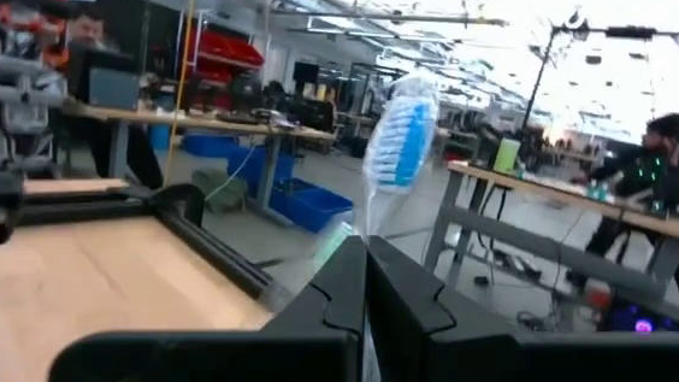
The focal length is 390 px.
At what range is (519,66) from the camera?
4931mm

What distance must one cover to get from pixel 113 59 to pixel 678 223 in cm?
283.9

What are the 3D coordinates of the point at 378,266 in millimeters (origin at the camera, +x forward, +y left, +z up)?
(85, -8, -16)

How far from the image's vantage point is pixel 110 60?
1833 mm

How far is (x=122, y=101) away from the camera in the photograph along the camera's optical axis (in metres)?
1.933

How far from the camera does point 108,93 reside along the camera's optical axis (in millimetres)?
1872

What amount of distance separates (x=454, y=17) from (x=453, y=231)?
10.991 ft

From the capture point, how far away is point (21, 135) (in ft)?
5.540

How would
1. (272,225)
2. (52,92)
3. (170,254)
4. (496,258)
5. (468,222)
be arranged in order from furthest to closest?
1. (272,225)
2. (496,258)
3. (468,222)
4. (52,92)
5. (170,254)

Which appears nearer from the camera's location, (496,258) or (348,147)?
(496,258)

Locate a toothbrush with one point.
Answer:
(401,146)

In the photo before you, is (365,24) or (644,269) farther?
(365,24)

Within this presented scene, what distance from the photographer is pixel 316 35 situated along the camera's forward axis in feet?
17.627

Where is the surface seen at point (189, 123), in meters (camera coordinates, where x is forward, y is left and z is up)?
(2.158, 0.849, 0.381)

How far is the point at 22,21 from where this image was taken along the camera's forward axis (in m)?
1.574

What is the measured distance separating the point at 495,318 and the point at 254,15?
581.0 centimetres

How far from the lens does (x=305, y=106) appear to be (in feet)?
10.814

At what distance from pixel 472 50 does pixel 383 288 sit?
5.604 meters
